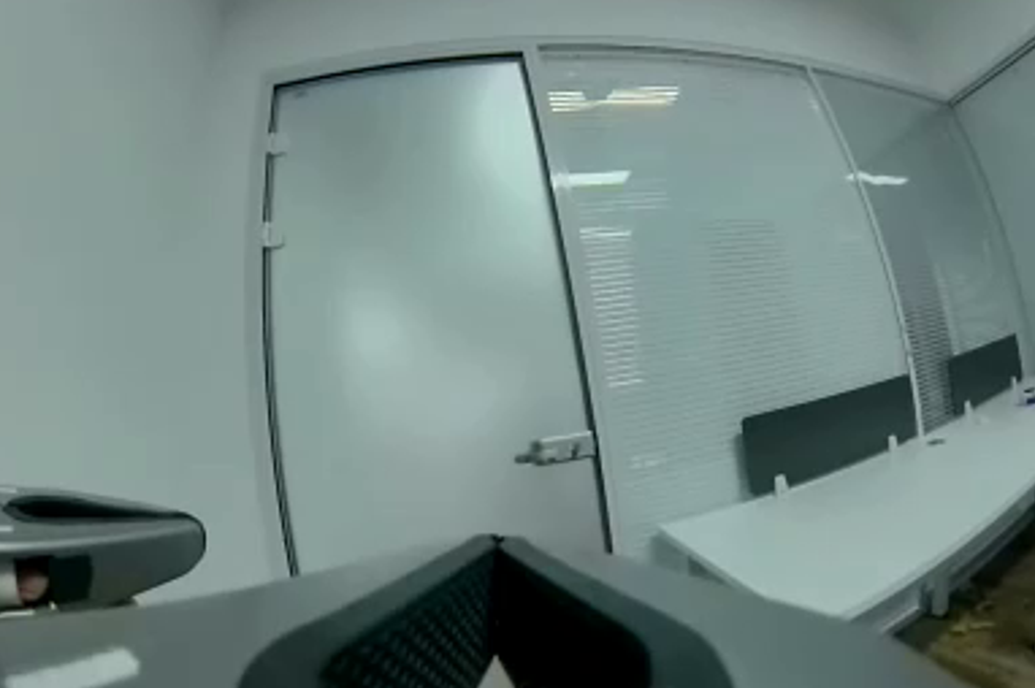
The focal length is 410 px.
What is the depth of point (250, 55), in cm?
122.4
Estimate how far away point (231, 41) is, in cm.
123.8
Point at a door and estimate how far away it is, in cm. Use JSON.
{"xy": [410, 334], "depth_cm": 109.7}
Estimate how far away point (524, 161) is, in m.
1.190
